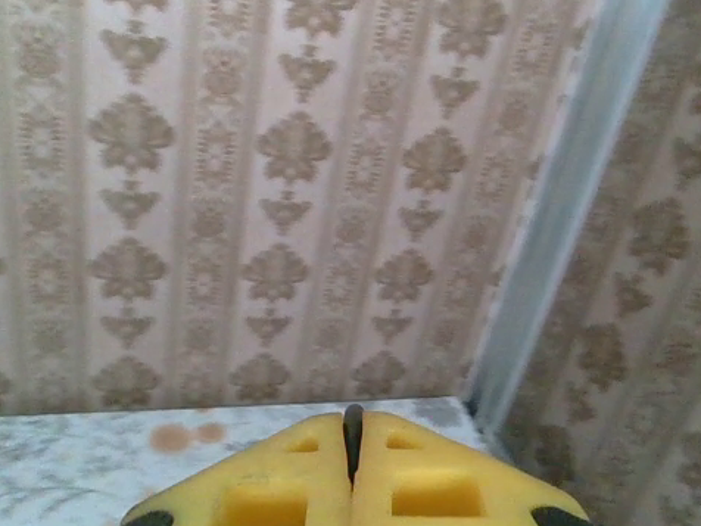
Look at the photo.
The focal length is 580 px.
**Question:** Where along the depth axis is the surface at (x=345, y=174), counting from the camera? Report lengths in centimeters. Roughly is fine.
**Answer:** 55 cm.

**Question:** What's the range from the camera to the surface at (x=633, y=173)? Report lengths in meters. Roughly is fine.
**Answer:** 0.53 m.

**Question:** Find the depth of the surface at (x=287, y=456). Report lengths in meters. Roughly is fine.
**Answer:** 0.08 m.

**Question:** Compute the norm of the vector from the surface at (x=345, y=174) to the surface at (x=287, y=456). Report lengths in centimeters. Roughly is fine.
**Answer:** 48 cm.

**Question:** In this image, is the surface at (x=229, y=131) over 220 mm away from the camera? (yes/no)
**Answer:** Yes.

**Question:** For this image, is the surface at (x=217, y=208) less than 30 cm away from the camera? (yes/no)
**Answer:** No.

